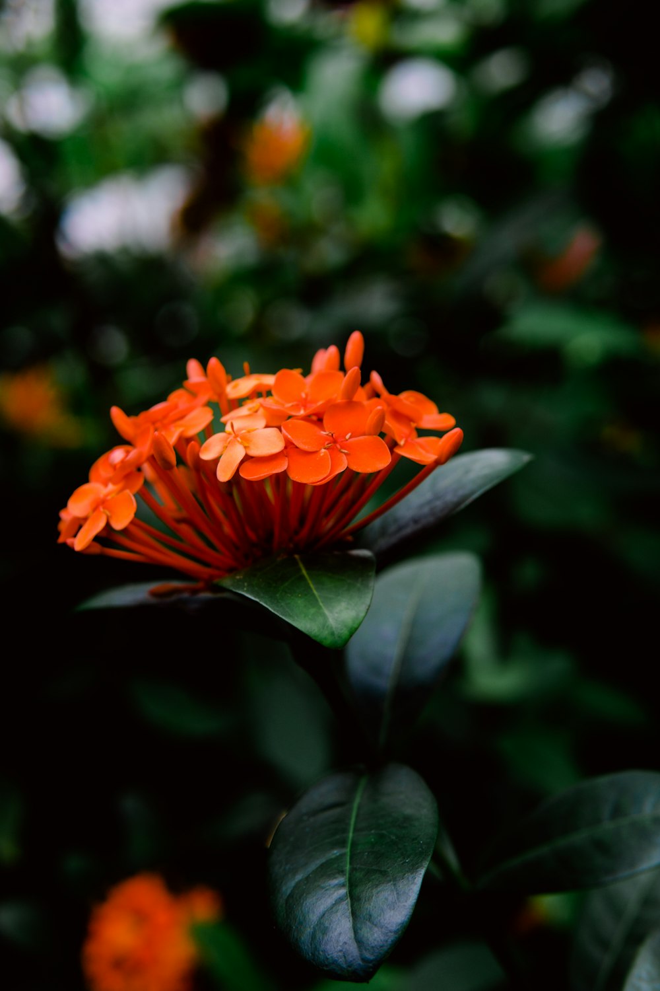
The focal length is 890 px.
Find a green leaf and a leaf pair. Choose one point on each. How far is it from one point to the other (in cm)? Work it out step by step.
Green leaf: pixel (351, 867), depth ≈ 19.7 cm
Leaf pair: pixel (349, 576), depth ≈ 20.6 cm
Offset in the image plane ≈ 6.3 cm
Depth offset = 20.6 - 19.7 = 0.9 cm
Total distance = √(offset in the image plane² + depth offset²) = √(6.3² + 0.9²) = 6.4 cm
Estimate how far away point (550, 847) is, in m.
0.235
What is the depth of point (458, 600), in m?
0.278
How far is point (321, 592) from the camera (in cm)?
20.0
